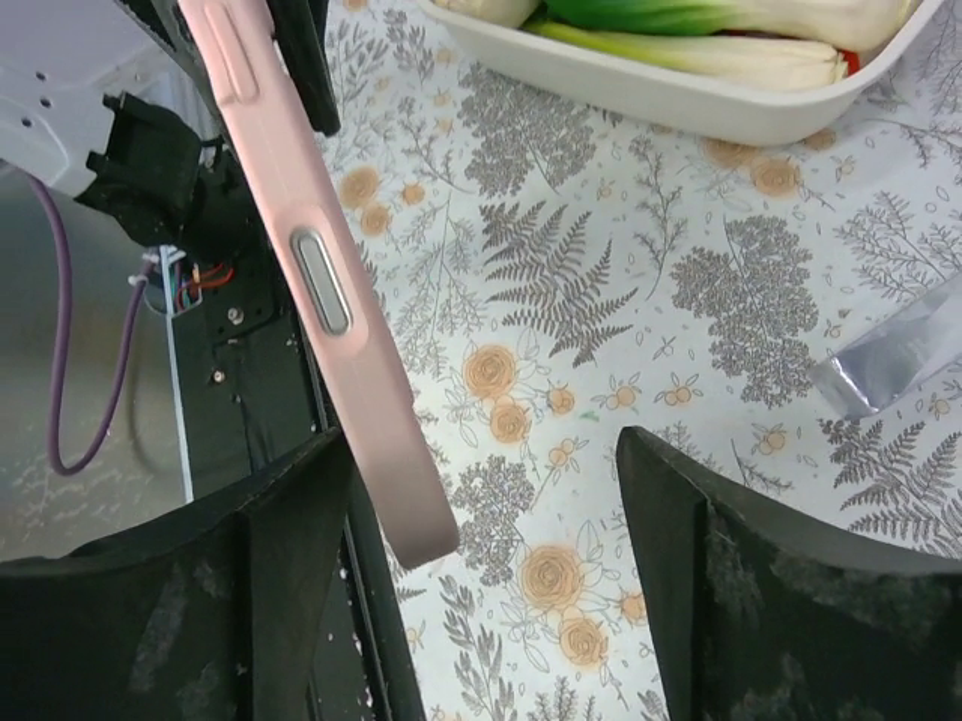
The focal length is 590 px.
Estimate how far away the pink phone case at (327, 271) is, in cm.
10.0
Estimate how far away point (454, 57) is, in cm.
52.1
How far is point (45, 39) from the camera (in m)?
0.63
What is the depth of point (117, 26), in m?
0.64
